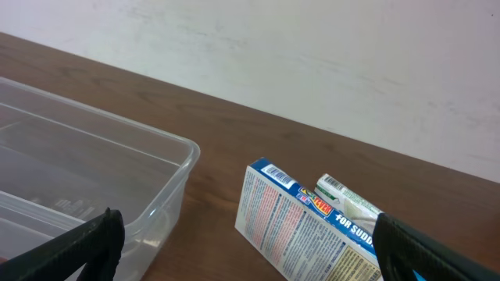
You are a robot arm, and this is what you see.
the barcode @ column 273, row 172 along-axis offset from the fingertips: 14 cm
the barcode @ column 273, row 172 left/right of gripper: right
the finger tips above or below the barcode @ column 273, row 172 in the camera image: below
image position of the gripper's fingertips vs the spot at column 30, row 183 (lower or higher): lower
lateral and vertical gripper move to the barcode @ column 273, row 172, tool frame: 2 cm right; 6 cm down
